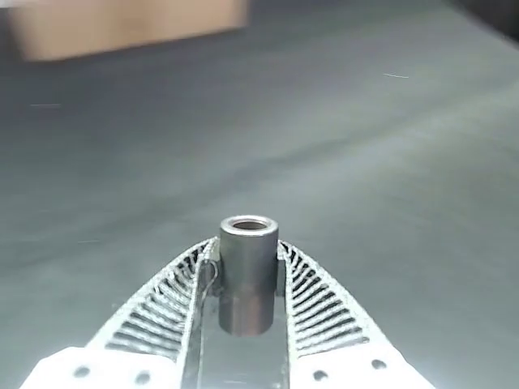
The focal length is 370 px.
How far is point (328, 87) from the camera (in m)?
0.331
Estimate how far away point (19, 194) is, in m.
0.236
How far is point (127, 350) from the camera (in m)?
0.078
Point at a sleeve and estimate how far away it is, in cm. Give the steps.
Position in the image: (247, 279)
Endpoints: (249, 215), (249, 335)
Span in pixels = 335 − 215 = 120 px
Physical span ≈ 3.9 cm
Depth = focal length × physical span / span in pixels = 370 × 3.9 / 120 = 12.0 cm
